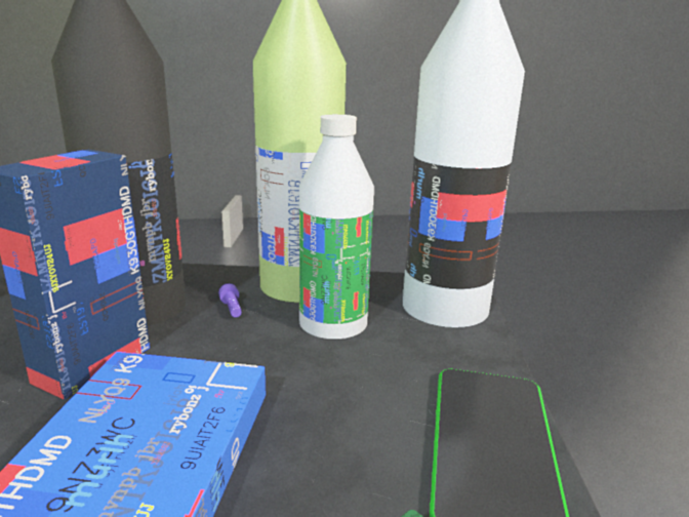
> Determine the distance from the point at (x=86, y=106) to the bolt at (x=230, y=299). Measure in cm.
21.4
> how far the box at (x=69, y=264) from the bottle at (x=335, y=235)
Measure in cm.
20.4
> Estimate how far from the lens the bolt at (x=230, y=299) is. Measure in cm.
53.3
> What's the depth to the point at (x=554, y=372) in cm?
197.9
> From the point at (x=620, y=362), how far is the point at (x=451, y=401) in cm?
193.5
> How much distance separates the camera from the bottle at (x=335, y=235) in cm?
45.7
